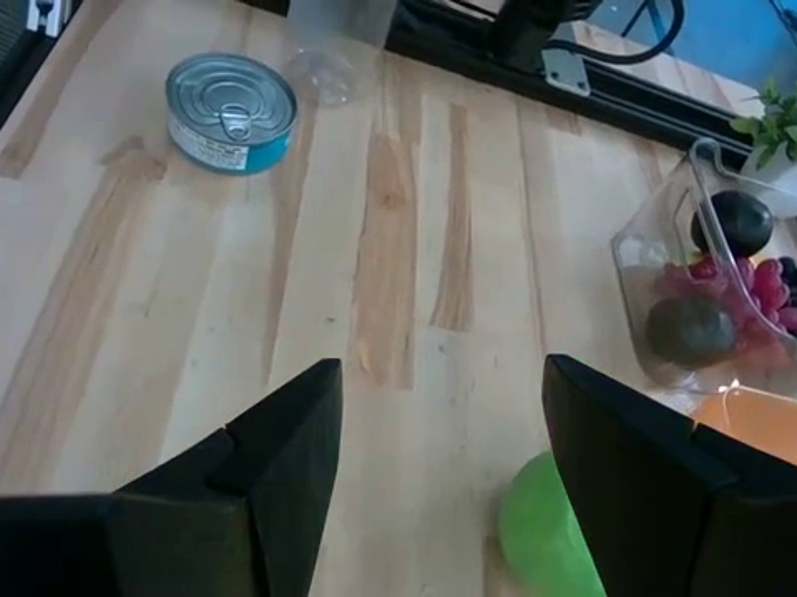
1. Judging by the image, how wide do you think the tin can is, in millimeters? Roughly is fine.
Approx. 82 millimetres.
